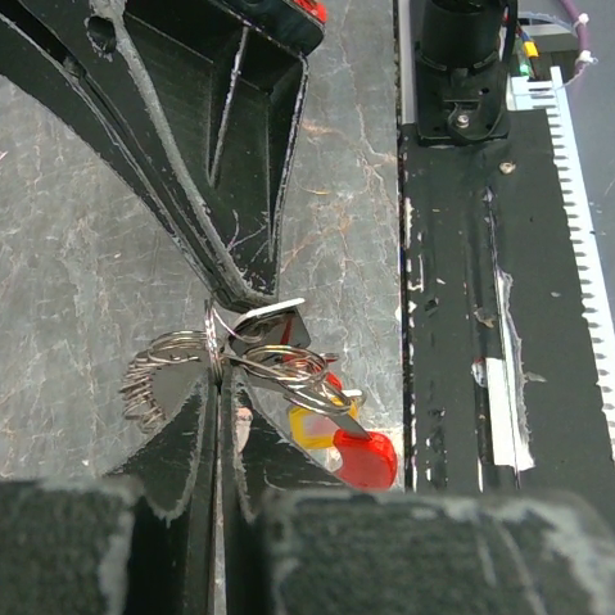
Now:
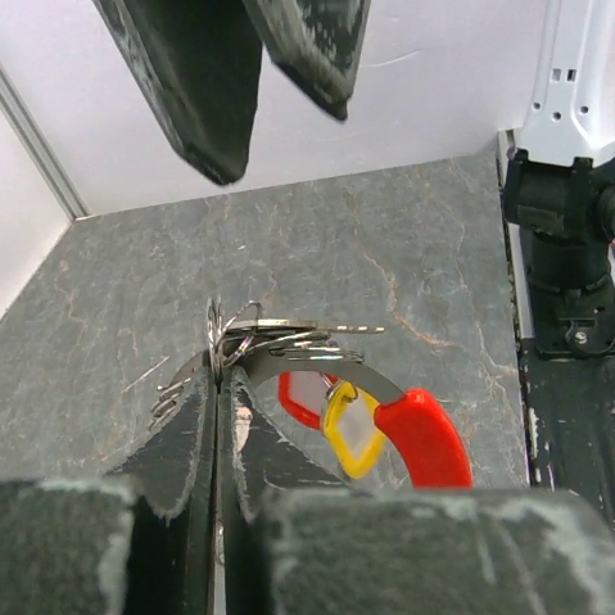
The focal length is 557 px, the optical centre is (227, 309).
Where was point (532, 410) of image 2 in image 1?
[408, 200]
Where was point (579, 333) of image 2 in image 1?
[462, 116]
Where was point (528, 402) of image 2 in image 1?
[404, 191]
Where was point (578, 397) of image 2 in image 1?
[454, 185]
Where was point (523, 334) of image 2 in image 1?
[404, 119]
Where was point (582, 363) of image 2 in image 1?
[460, 150]
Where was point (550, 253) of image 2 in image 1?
[442, 23]
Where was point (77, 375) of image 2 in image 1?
out of view
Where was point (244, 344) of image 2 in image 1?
moved
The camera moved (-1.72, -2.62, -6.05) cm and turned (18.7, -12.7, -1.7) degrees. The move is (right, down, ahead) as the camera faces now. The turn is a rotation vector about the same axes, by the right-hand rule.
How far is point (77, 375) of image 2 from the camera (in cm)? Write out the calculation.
In image 1: out of view, so can't triangulate
Depth ≈ 69.2 cm
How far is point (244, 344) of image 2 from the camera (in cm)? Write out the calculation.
In image 1: it moved, so can't triangulate
Depth ≈ 14.5 cm
